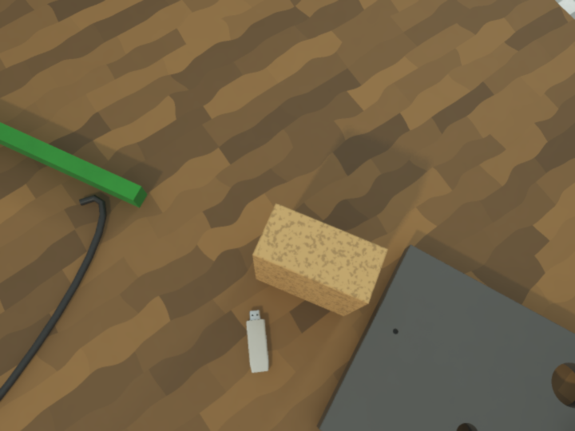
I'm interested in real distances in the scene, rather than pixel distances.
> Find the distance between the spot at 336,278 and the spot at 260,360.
11 centimeters
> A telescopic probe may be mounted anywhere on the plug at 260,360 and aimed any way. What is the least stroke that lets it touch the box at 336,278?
2 centimeters
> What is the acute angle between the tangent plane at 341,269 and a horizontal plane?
0°
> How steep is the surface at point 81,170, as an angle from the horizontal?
1°
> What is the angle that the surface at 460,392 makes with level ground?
0°
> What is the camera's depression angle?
73°
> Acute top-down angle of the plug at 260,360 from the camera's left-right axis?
83°
